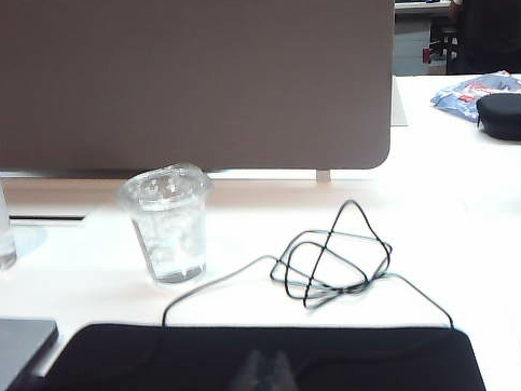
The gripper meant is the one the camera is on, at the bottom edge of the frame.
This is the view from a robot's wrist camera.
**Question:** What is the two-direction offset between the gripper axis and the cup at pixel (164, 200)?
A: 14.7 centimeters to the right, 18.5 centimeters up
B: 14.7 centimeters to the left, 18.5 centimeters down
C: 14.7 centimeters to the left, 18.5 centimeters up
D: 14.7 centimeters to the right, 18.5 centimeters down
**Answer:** B

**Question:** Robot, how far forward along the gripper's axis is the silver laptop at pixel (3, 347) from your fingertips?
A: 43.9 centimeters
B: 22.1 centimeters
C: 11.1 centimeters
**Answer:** B

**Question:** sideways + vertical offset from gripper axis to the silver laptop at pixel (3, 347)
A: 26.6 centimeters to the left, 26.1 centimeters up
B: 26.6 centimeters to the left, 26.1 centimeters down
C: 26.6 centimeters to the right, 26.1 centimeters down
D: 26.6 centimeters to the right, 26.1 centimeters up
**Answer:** B

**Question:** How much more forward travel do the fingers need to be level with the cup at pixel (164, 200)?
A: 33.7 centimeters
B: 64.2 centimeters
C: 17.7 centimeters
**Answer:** A

